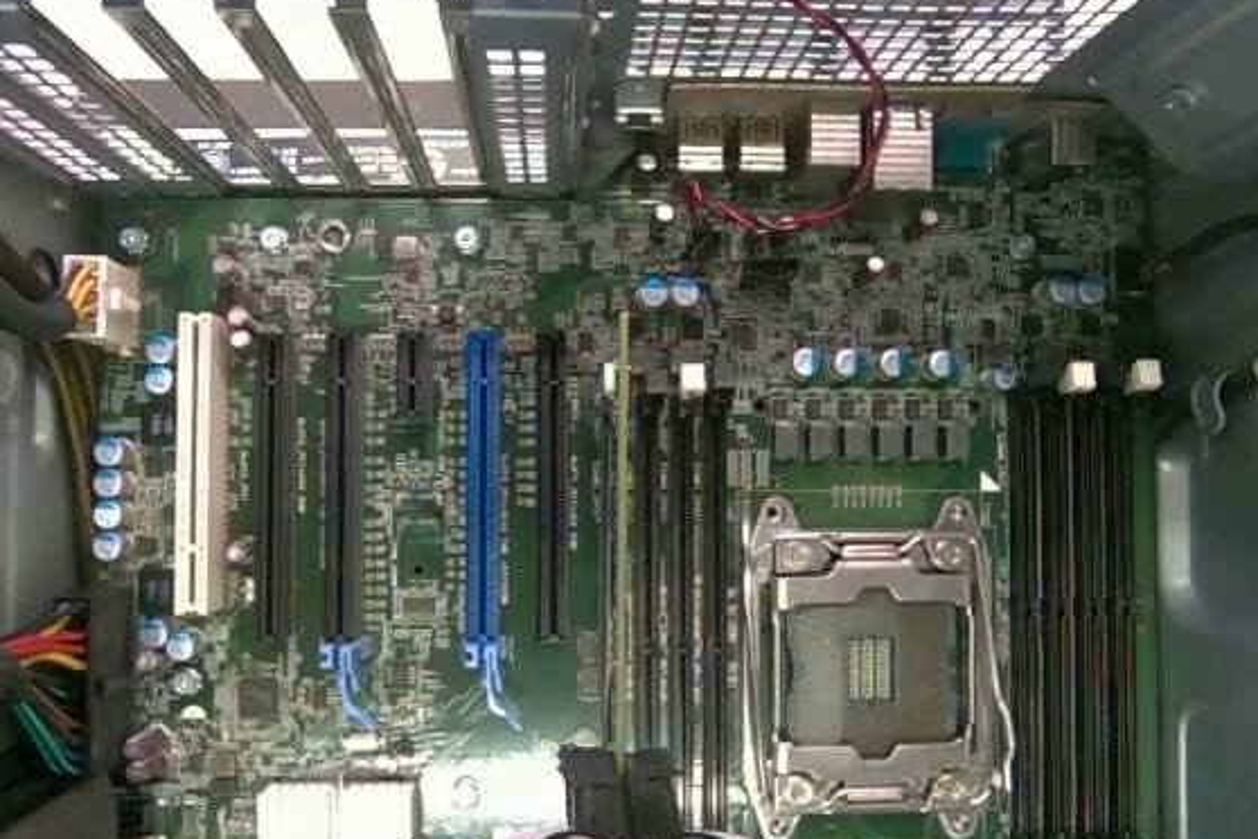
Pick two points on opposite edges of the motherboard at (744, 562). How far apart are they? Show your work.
Physical size ≈ 31.7 cm
Edge pixels: (109, 576), (1150, 554)
Size in the image = √((1150 − 109)² + (576 − 554)²) = 1041 px
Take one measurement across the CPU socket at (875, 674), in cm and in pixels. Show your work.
Physical size ≈ 8.3 cm
Edge pixels: (872, 530), (879, 810)
Size in the image = √((879 − 872)² + (810 − 530)²) = 280 px
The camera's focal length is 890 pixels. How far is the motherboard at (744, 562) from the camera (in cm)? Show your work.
Distance = focal length × physical size ÷ size in the image = 890 × 31.7 ÷ 1041 = 27.1 cm
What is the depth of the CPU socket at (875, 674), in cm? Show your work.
Distance = focal length × physical size ÷ size in the image = 890 × 8.3 ÷ 280 = 26.4 cm
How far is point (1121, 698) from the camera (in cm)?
26.6
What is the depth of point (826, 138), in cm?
24.5
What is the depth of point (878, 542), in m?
0.266
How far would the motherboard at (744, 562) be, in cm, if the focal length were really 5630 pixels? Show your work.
Distance = focal length × physical size ÷ size in the image = 5630 × 31.7 ÷ 1041 = 171.4 cm
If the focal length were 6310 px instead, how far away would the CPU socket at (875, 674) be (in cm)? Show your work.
Distance = focal length × physical size ÷ size in the image = 6310 × 8.3 ÷ 280 = 187.0 cm
